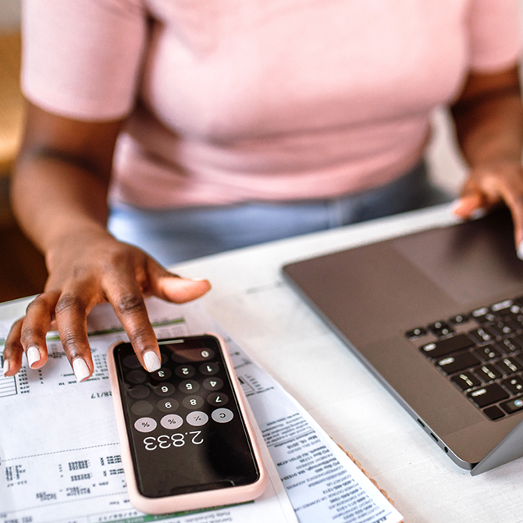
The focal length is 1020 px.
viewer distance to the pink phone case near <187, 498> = 61.5 centimeters.
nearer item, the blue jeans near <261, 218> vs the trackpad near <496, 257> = The trackpad.
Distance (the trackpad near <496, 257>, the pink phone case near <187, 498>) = 37.5 centimeters.
